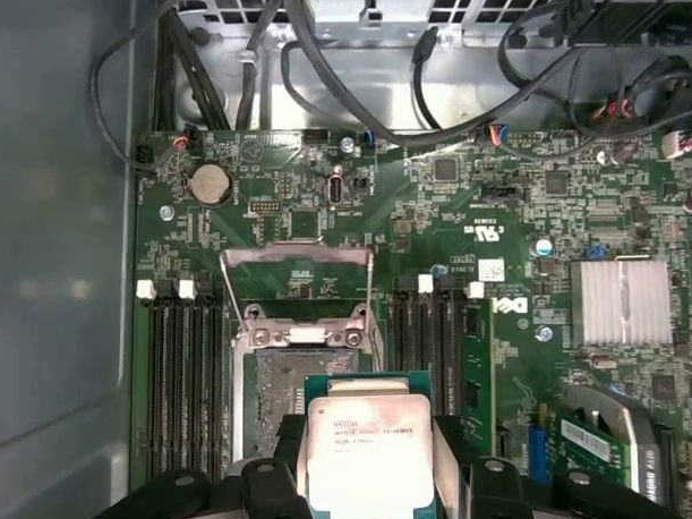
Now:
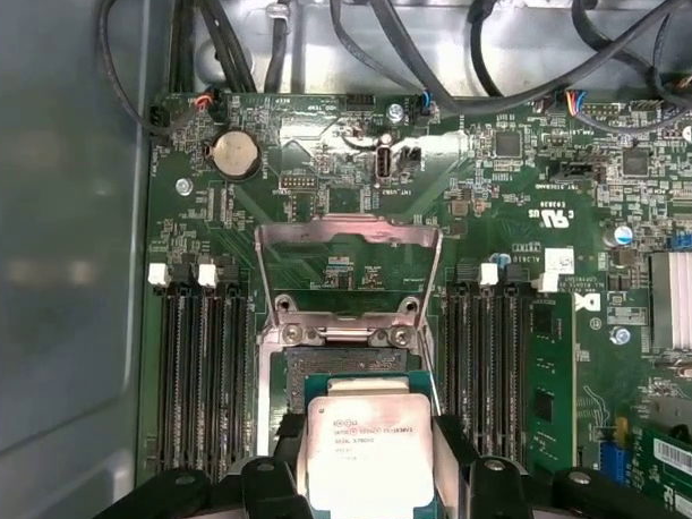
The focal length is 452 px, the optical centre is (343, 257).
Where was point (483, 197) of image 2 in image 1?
[424, 217]
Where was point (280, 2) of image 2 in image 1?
[248, 49]
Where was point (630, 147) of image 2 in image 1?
[551, 170]
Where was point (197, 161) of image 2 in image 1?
[178, 190]
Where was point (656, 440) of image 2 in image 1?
[563, 421]
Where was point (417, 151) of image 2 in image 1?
[365, 179]
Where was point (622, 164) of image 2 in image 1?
[545, 185]
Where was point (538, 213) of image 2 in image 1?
[472, 229]
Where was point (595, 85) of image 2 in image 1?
[523, 115]
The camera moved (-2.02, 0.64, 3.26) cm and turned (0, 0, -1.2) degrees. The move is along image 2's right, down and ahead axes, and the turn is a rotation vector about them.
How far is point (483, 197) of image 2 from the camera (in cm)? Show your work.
In image 1: (424, 217)
Lens distortion: small
Without the rotation = (424, 217) rotated by (0, 0, 1.2) degrees = (425, 219)
Parallax in x = 425 − 483 = -58 px
Pixels from centre = 425 − 343 = 82 px
Depth = (focal length × move right − pixels from centre × move ahead) ÷ parallax = (452 × (-2.02) − 82 × 3.26) ÷ (-58) = (-913.04 − 267.32) ÷ (-58) = -1180.36 ÷ (-58) = 20.4 cm
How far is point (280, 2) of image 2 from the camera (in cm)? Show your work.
In image 1: (248, 49)
Lens distortion: small
Without the rotation = (248, 49) rotated by (0, 0, 1.2) degrees = (252, 47)
Parallax in y = 47 − 2 = 45 px
Pixels from centre = 47 − 257 = -210 px
Depth = (focal length × move down − pixels from centre × move ahead) ÷ parallax = (452 × 0.64 − (-210) × 3.26) ÷ 45 = (289.28 − (-684.6)) ÷ 45 = 973.88 ÷ 45 = 21.6 cm
